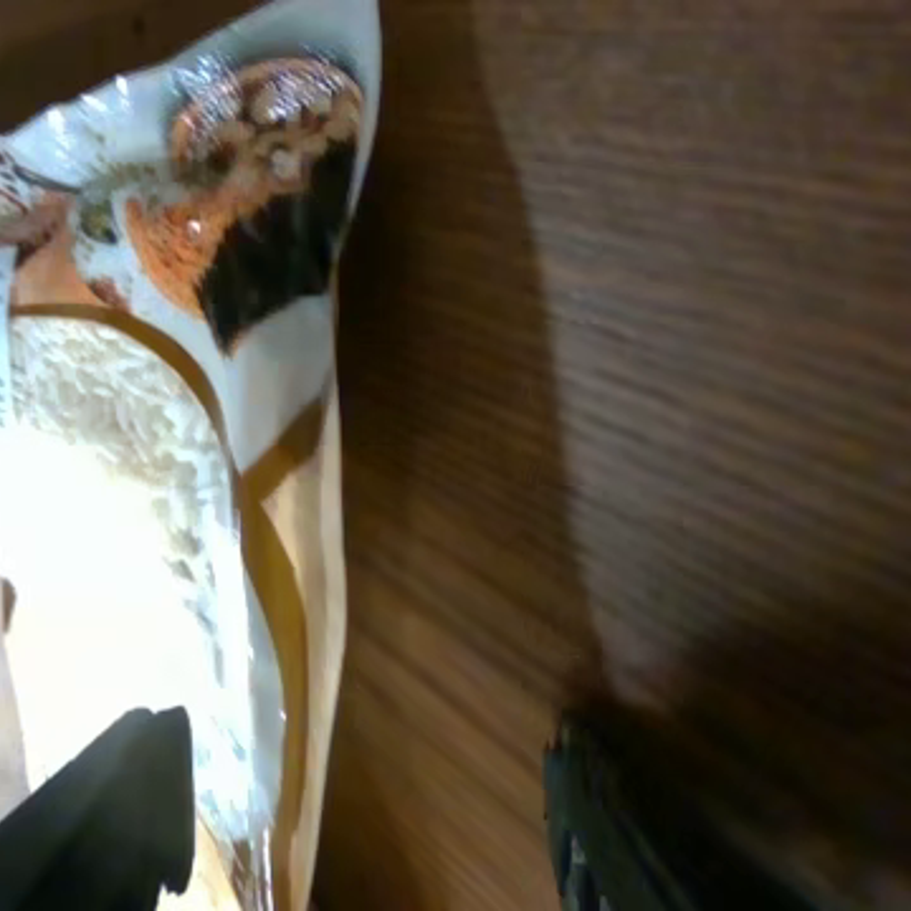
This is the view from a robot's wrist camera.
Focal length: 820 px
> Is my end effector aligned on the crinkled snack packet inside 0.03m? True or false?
False
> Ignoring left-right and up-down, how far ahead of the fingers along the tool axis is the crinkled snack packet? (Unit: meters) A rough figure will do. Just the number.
0.04
